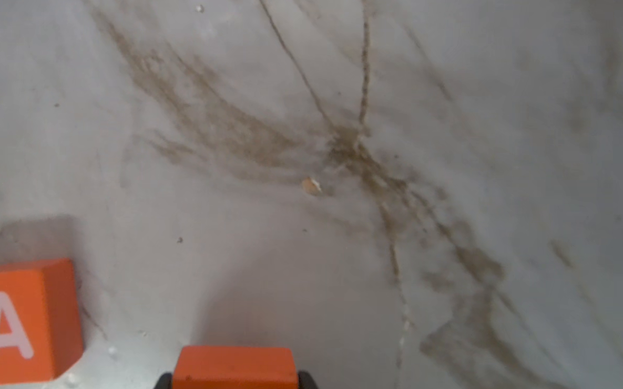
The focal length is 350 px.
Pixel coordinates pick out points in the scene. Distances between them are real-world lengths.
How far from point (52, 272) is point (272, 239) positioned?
6.4 centimetres

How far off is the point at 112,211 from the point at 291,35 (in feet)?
0.237

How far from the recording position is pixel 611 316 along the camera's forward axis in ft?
0.369

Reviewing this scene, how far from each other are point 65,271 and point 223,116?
6.4cm

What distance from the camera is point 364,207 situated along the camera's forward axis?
0.346 ft

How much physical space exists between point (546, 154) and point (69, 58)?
13.8 centimetres

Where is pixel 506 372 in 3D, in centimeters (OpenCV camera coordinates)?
(5.1, 4.5, 11.1)

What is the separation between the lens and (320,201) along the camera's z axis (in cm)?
10.4

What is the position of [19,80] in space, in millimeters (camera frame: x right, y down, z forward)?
(-91, -33, 93)

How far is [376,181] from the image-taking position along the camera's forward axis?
4.15 inches

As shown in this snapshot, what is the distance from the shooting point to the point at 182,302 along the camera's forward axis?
0.101 meters

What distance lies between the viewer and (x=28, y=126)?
0.094 meters

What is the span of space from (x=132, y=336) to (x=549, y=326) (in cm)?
11.7

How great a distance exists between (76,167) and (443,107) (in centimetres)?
10.8

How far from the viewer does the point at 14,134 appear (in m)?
0.094

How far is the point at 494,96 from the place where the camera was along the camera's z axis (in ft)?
0.353

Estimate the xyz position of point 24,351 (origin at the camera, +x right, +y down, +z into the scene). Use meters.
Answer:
(-0.078, 0.041, 0.083)

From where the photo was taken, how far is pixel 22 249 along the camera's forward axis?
9.5cm
